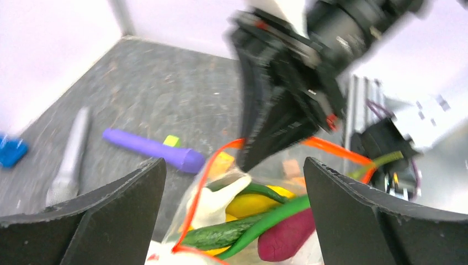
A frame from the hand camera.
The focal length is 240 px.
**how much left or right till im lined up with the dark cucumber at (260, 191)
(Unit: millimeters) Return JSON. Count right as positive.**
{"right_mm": 33}

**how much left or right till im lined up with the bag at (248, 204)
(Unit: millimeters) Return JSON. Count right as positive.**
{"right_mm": 16}

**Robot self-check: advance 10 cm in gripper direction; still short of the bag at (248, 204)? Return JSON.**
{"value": false}

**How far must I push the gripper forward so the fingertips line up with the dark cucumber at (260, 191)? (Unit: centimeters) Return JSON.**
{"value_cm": 6.1}

